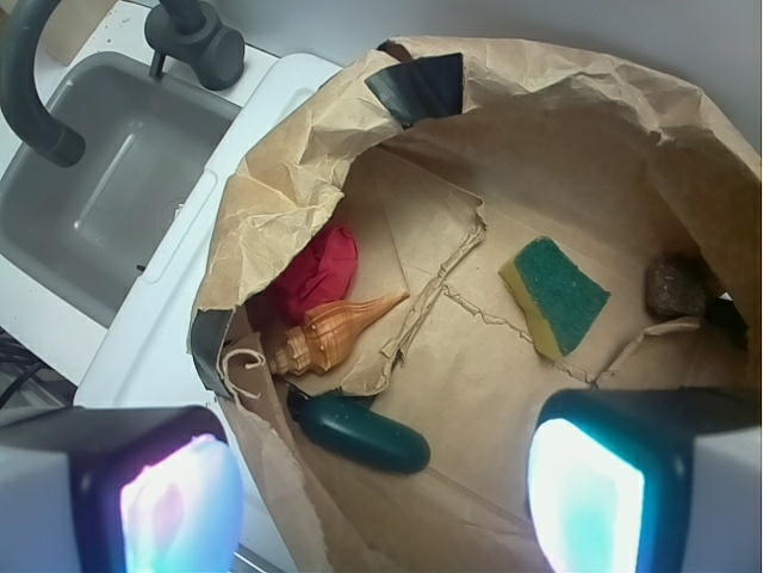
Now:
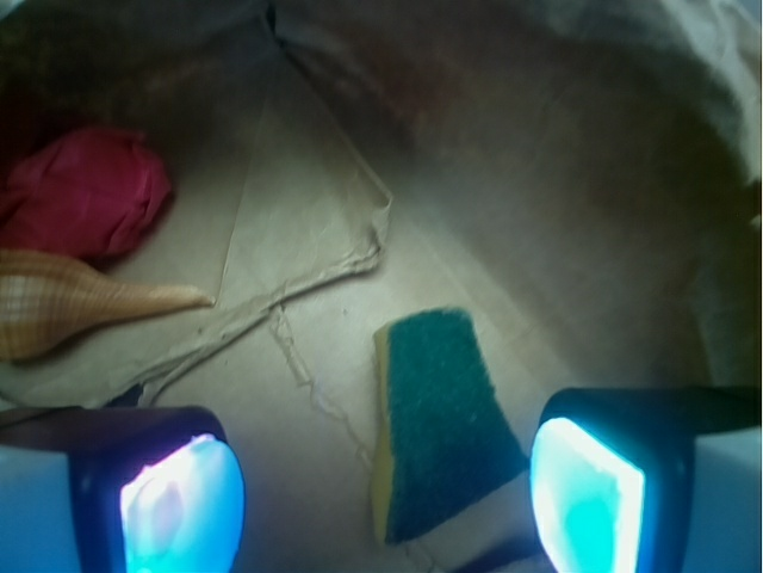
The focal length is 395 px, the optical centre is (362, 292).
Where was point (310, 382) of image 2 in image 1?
[479, 311]
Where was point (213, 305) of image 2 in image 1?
[409, 294]
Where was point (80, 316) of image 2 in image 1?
[358, 327]
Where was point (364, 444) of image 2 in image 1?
[521, 330]
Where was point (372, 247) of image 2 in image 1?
[479, 227]
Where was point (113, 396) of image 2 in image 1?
[392, 360]
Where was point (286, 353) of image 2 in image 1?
[459, 302]
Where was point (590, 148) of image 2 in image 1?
[571, 132]
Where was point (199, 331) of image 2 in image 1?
[413, 310]
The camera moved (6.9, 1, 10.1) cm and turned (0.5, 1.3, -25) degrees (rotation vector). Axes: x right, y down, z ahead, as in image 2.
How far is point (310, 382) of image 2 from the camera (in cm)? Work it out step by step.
Match in image 1: (479, 311)
Lens distortion: small
With the camera's turn undone = (479, 311) rotated by (-0.5, -1.3, 25) degrees = (450, 360)
Parallax in x = 450 − 310 = 140 px
Pixels from centre = 450 − 362 = 88 px
Depth = (focal length × move right − pixels from centre × move ahead) ÷ parallax = (395 × 6.9 − 88 × 10.1) ÷ 140 = (2725.5 − 888.8) ÷ 140 = 1836.7 ÷ 140 = 13.1 cm
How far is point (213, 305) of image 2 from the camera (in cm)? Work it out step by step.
Match in image 1: (409, 294)
Lens distortion: small
With the camera's turn undone = (409, 294) rotated by (-0.5, -1.3, 25) degrees = (394, 315)
Parallax in x = 394 − 213 = 181 px
Pixels from centre = 394 − 362 = 32 px
Depth = (focal length × move right − pixels from centre × move ahead) ÷ parallax = (395 × 6.9 − 32 × 10.1) ÷ 181 = (2725.5 − 323.2) ÷ 181 = 2402.3 ÷ 181 = 13.3 cm
